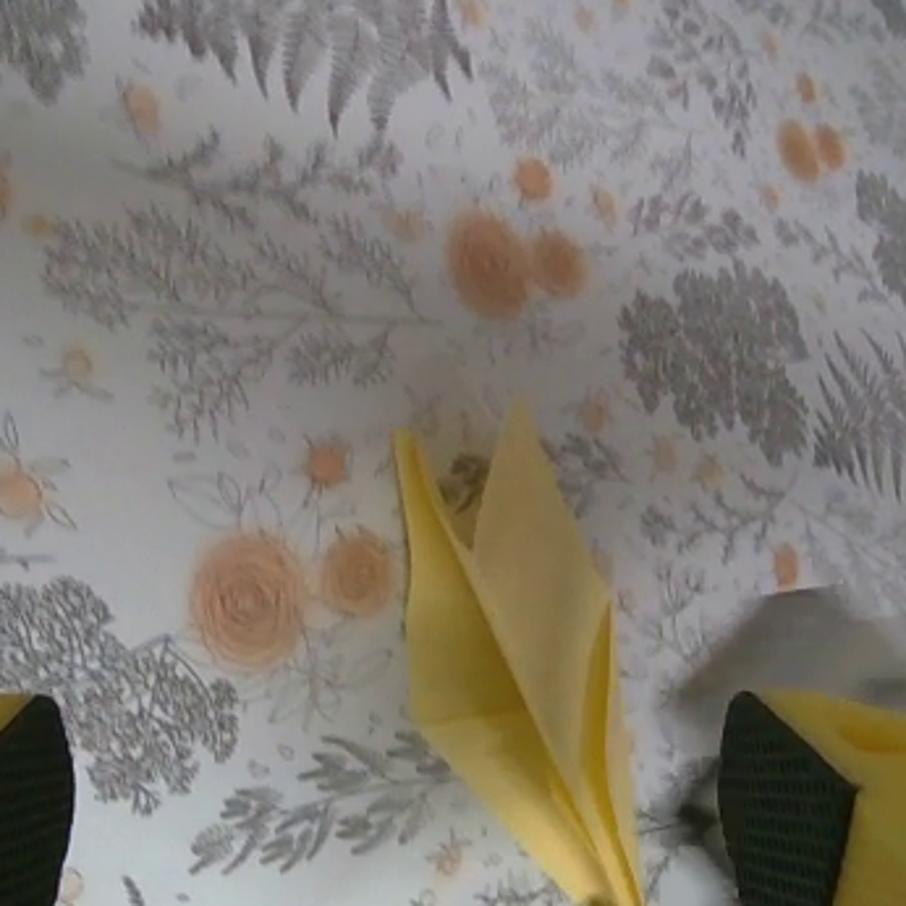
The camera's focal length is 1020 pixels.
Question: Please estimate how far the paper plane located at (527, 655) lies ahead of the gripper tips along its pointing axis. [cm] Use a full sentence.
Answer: The forward offset of the paper plane located at (527, 655) from the gripper's fingertips along the gripper's axis is 20.1 centimeters.

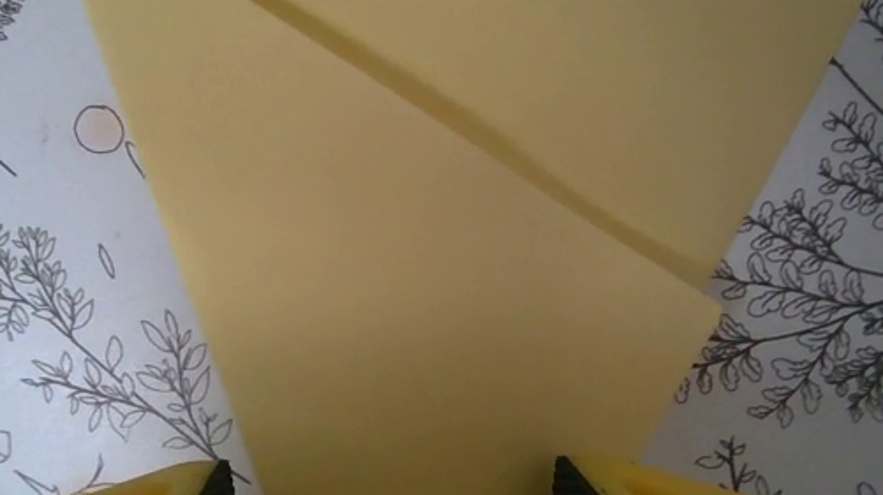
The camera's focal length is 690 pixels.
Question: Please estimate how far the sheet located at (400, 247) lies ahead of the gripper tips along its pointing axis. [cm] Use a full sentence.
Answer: The forward offset of the sheet located at (400, 247) from the gripper's fingertips along the gripper's axis is 2.7 centimeters.

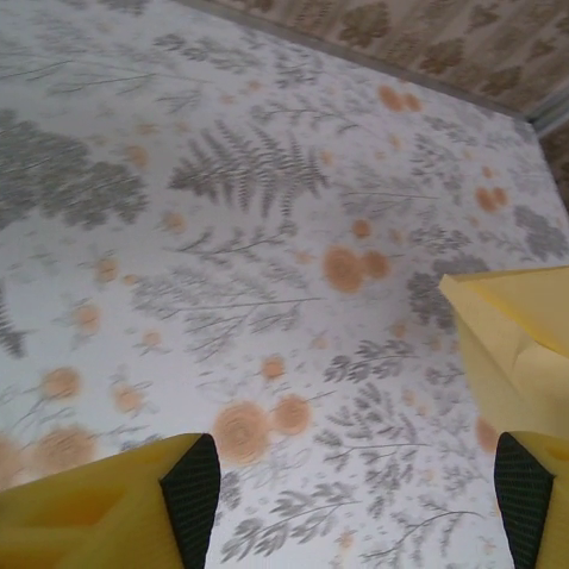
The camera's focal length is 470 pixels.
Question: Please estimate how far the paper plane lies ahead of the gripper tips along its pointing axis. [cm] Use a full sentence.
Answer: The forward offset of the paper plane from the gripper's fingertips along the gripper's axis is 15.2 centimeters.

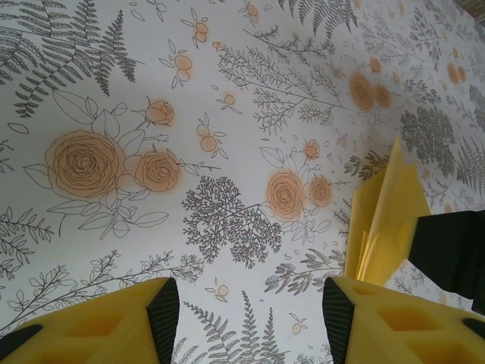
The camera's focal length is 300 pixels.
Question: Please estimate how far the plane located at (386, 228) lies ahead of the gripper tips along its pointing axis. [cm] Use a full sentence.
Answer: The forward offset of the plane located at (386, 228) from the gripper's fingertips along the gripper's axis is 15.0 centimeters.

